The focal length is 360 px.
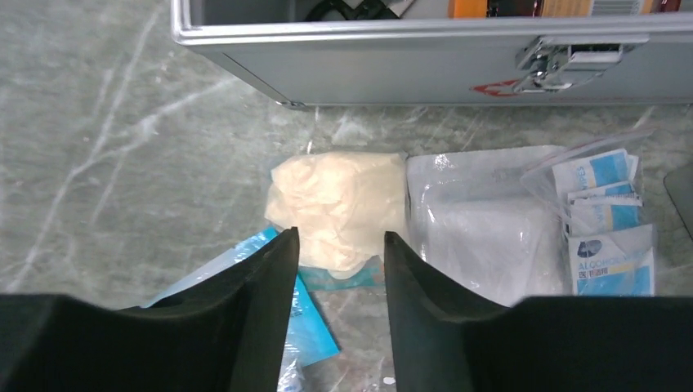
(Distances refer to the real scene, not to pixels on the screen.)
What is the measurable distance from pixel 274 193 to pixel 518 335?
20.2 centimetres

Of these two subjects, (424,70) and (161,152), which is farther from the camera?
(161,152)

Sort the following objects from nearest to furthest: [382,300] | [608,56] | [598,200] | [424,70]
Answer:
[608,56] < [424,70] < [598,200] < [382,300]

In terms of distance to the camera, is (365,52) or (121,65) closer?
(365,52)

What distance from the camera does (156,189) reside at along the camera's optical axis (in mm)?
241

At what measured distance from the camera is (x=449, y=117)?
0.218 meters

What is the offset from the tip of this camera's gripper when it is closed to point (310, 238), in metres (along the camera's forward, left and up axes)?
(0.071, 0.020, -0.008)

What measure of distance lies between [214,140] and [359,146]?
97 millimetres

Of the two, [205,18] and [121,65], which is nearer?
[205,18]

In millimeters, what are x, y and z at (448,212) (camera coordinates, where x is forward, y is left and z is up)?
(213, -57, -11)

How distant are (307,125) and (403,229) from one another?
0.089 metres

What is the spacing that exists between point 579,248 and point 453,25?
15.7cm

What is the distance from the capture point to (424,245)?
0.221m

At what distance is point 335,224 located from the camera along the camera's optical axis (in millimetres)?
217

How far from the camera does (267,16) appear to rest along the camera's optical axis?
0.170 meters

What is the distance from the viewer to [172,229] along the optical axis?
0.791 feet

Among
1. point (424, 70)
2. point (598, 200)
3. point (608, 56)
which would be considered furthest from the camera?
point (598, 200)

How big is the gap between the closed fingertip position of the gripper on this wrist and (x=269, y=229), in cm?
9.4

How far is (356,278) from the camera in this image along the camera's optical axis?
0.230 m

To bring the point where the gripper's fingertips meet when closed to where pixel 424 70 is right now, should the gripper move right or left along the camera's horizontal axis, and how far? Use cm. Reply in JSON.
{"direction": "right", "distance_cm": 3.4}

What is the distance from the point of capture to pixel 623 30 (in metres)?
0.096

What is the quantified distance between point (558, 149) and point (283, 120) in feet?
0.556

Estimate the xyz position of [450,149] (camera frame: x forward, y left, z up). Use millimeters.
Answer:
(219, -60, 28)

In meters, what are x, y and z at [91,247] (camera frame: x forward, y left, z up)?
(0.249, 0.185, -0.038)

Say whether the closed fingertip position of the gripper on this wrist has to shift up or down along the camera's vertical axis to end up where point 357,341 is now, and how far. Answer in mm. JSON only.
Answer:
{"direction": "down", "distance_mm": 78}

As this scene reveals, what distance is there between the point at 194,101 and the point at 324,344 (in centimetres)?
18.1

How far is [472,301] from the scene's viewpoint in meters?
0.076
